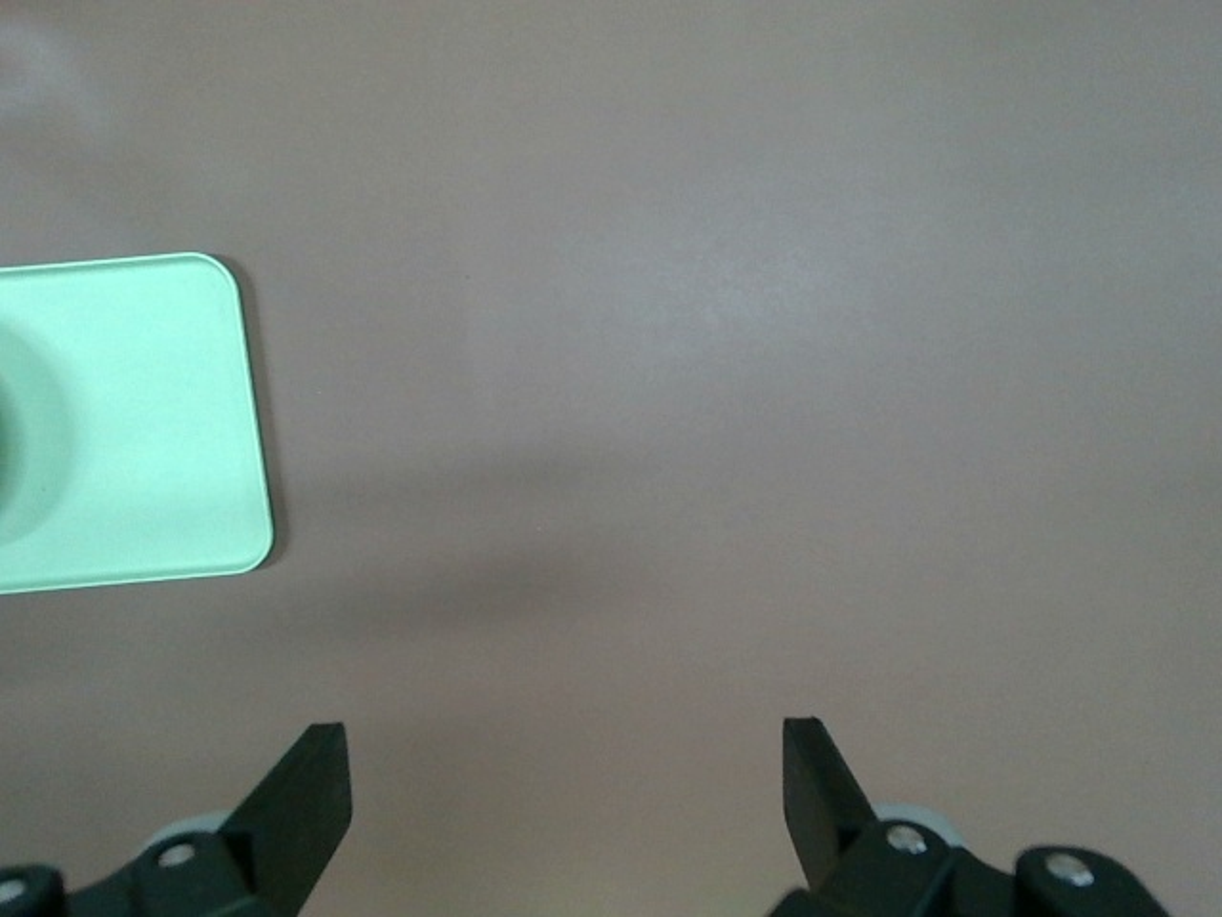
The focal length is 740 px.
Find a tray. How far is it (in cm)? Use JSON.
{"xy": [134, 482], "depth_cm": 61.8}
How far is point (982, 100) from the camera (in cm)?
58.1
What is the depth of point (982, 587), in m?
0.636
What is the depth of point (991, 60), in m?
0.576
